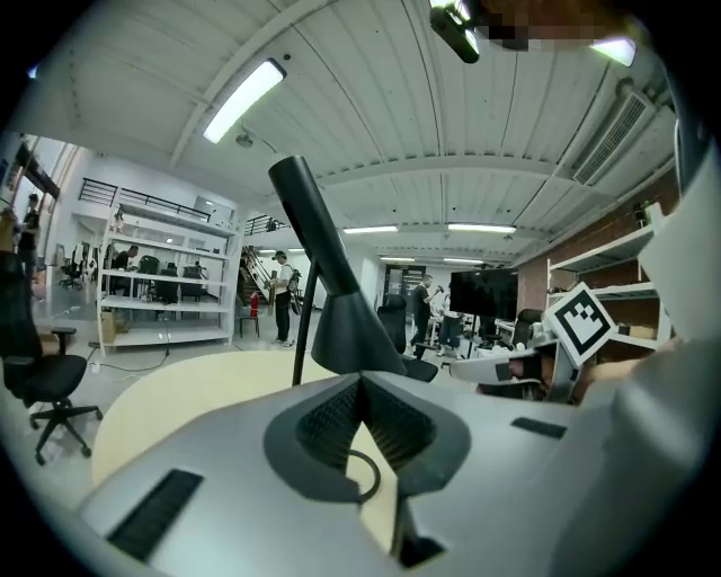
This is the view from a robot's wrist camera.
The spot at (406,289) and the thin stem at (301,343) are 5.38m apart.
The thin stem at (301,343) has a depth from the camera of 0.19m.
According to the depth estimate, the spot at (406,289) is 5.34m from the camera.
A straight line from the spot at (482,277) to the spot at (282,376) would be 2.97m long.
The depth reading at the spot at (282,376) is 0.65m.
